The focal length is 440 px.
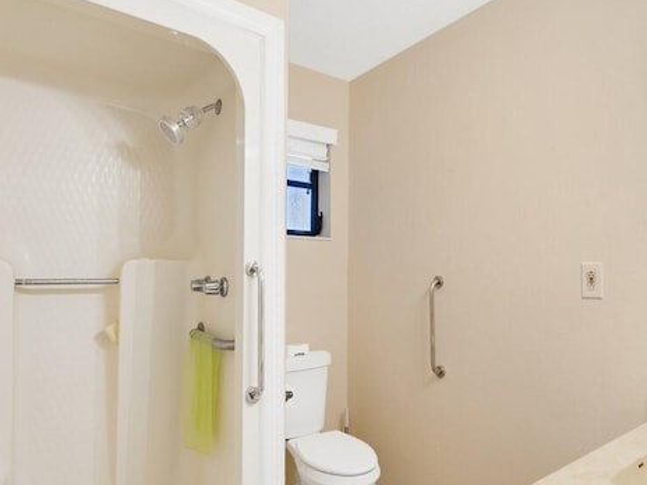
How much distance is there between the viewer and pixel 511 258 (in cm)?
168

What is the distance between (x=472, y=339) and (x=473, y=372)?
14 centimetres

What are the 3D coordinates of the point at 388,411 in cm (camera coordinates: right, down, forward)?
(34, 89, 222)

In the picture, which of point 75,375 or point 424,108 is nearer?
point 75,375

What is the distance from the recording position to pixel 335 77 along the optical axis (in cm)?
258

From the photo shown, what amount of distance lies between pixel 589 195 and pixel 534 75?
520mm

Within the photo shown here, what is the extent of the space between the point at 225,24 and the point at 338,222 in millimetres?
1318

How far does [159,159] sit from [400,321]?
1366 mm

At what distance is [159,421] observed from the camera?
1802mm

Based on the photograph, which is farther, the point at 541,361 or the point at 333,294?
the point at 333,294

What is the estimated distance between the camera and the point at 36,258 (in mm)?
1746

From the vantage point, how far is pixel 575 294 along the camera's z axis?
57.4 inches

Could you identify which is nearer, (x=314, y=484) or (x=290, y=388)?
(x=314, y=484)

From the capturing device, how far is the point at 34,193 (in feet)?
5.78

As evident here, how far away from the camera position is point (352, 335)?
8.21ft

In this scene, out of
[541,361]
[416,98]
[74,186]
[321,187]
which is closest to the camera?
[541,361]

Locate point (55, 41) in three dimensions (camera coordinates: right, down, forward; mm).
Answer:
(-927, -697, 1634)

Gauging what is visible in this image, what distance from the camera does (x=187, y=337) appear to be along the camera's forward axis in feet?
6.19

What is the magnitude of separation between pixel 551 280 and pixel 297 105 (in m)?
1.60

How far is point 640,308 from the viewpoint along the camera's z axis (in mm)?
1286

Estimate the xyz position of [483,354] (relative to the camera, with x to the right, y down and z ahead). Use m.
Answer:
(0.67, 0.47, 1.76)

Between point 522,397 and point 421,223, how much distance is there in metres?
0.89

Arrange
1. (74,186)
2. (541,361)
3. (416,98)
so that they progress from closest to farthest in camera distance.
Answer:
(541,361)
(74,186)
(416,98)
